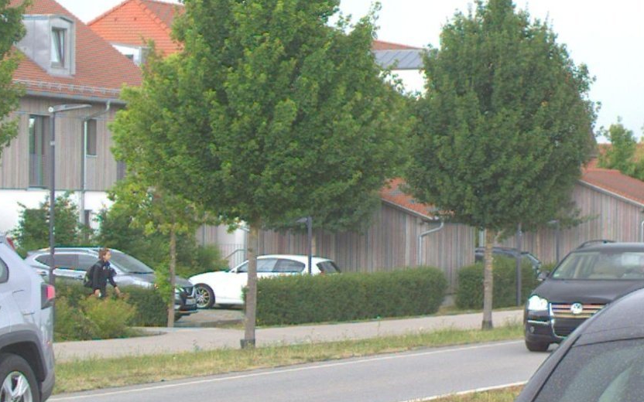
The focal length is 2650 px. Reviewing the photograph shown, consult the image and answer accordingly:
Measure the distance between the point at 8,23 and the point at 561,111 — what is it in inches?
917

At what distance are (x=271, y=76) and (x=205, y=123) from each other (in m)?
1.26

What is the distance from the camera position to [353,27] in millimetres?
42477

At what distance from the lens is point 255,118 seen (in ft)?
133

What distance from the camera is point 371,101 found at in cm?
4078

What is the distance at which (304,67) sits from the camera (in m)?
40.9

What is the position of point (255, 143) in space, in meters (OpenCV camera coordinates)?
(-1.03, -0.87, 40.46)

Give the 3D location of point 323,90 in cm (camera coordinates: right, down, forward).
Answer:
(2, -168, 4056)

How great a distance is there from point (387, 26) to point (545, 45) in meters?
11.7

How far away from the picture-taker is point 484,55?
171 feet

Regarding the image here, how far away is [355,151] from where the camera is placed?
40.6 m

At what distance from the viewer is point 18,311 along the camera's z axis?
697 inches

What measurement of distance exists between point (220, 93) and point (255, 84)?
0.67m

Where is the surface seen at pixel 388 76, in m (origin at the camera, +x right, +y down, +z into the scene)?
(1.03, -1.92, 41.32)

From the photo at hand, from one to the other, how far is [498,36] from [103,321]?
10525 mm

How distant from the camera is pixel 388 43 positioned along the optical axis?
4108 cm

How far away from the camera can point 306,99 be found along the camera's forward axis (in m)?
40.8
